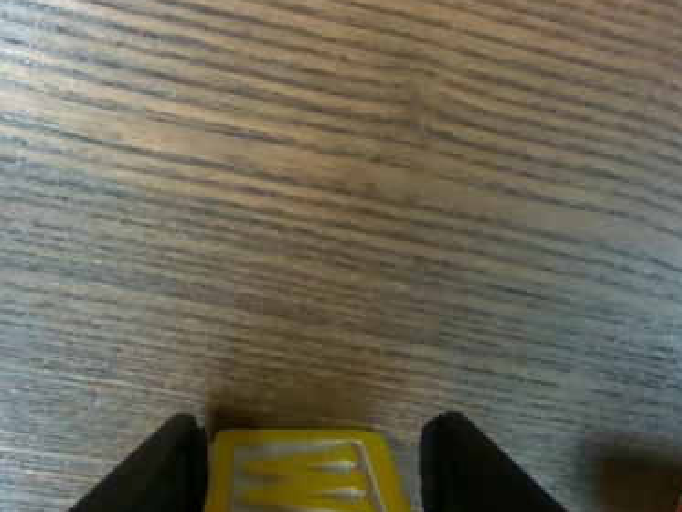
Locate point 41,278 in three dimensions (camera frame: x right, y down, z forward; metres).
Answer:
(-0.050, 0.004, 0.097)

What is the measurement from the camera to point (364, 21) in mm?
95

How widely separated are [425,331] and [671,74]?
6.3cm

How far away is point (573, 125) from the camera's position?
10.3 centimetres

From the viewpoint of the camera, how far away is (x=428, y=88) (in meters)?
0.099

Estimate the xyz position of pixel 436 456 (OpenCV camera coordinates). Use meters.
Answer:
(0.015, 0.033, 0.098)

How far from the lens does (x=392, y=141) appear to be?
0.100m

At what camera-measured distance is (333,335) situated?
0.346 ft

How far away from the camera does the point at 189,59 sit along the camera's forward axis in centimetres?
9.3

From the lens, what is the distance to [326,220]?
0.101 m

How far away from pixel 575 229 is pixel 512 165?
0.055ft

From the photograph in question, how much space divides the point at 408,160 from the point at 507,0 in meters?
0.031

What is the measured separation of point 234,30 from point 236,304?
0.045 metres

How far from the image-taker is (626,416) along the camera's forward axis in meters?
0.116

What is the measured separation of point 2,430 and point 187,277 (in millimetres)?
42

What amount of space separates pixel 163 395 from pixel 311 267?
0.113 feet

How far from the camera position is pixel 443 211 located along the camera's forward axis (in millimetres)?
103

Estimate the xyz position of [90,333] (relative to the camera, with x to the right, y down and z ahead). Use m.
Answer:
(-0.043, 0.013, 0.100)
